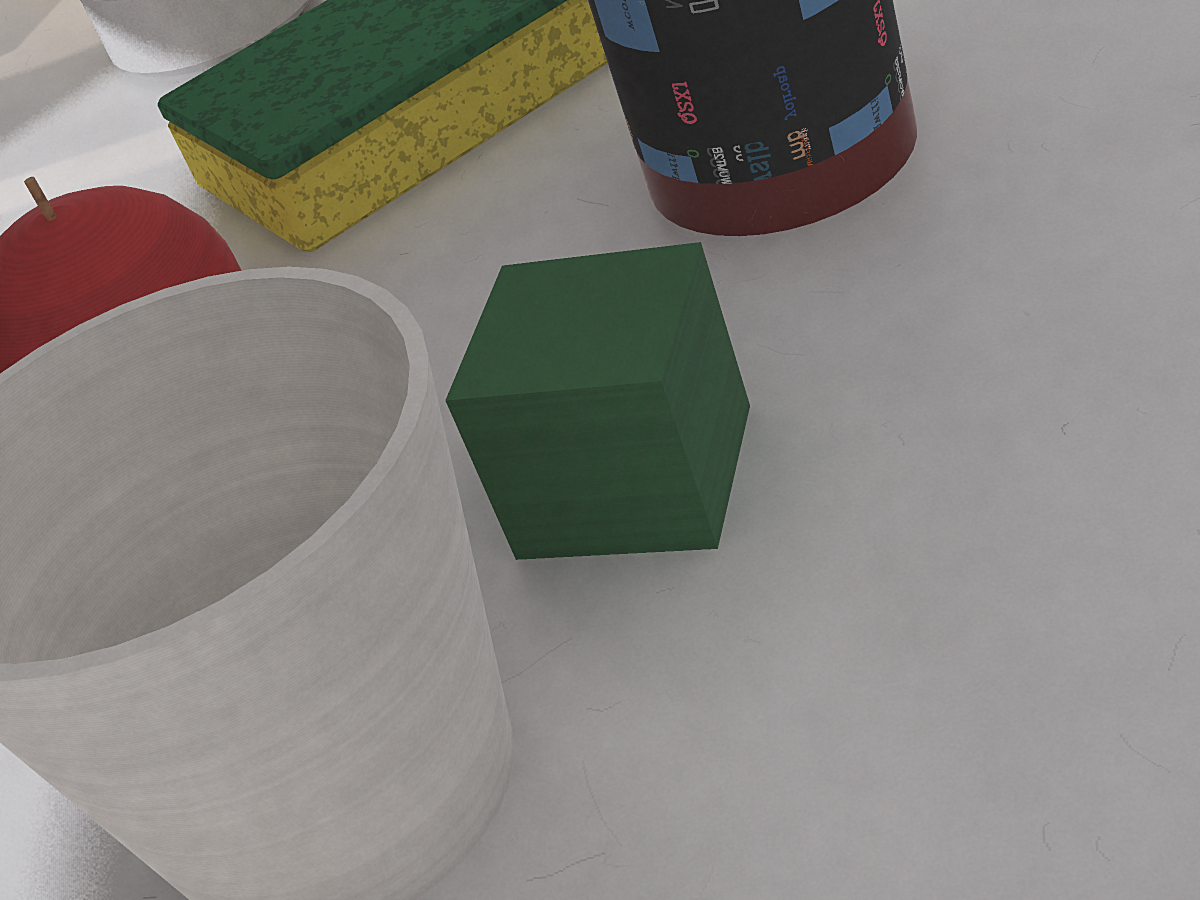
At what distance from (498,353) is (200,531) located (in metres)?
0.064

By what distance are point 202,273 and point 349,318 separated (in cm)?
11.3

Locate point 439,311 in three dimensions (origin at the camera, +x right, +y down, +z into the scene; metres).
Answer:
(-0.039, -0.034, 0.423)

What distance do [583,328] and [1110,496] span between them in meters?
0.101

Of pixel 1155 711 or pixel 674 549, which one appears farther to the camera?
pixel 674 549

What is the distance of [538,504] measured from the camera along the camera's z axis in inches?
13.11

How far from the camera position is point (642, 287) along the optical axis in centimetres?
32.9

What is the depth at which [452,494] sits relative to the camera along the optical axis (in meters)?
0.266

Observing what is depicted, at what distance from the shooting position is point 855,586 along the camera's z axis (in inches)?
12.32

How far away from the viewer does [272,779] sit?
0.251 metres

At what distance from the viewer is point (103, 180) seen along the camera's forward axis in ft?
1.757

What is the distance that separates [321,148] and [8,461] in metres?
0.182

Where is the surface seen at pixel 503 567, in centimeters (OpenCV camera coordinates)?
(-1.9, 2.3, 34.5)

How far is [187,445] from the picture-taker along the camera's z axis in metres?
0.307

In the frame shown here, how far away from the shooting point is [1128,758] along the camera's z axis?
268 mm

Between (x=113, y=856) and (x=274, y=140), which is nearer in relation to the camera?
(x=113, y=856)

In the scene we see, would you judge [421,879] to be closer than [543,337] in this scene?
Yes

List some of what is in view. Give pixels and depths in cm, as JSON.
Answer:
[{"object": "cube", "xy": [604, 404], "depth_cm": 31.2}]
